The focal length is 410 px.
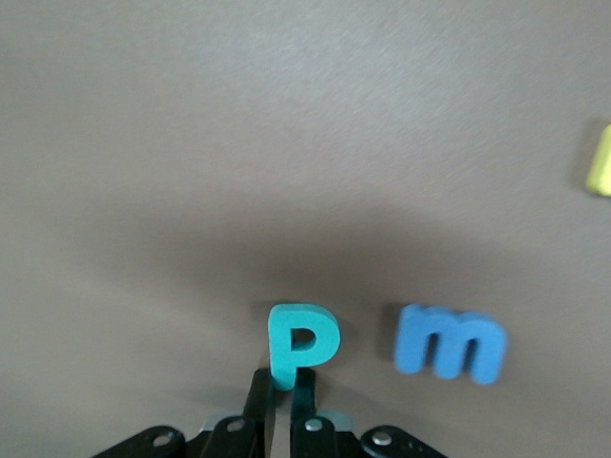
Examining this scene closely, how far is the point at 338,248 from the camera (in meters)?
0.145

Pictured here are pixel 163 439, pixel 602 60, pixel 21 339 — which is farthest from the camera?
pixel 21 339

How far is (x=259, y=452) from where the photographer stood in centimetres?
12.3

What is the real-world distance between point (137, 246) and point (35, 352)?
6.3 cm

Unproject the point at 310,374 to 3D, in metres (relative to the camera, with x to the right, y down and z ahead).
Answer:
(0.002, 0.055, 0.153)

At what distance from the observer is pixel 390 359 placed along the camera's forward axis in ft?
0.496

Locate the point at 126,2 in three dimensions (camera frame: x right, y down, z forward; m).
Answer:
(-0.059, -0.075, 0.136)

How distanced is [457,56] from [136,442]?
0.150 m

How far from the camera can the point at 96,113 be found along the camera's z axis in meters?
0.143

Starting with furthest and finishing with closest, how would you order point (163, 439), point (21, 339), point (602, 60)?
point (21, 339)
point (602, 60)
point (163, 439)

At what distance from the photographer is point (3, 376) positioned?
6.37 inches

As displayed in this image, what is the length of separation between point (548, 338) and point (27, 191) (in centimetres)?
19.7

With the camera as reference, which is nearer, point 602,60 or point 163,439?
point 163,439

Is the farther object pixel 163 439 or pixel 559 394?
pixel 559 394

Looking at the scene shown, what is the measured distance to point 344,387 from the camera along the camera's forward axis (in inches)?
6.07

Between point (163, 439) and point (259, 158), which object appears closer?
point (163, 439)

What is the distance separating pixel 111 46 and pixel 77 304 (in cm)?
9.4

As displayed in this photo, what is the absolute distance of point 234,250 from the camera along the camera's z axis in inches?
5.82

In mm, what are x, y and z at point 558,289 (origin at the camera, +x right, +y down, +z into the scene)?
(90, 22, 143)

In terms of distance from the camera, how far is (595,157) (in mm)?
135

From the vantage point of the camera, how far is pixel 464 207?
0.461 ft

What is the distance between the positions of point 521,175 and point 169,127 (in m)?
0.122
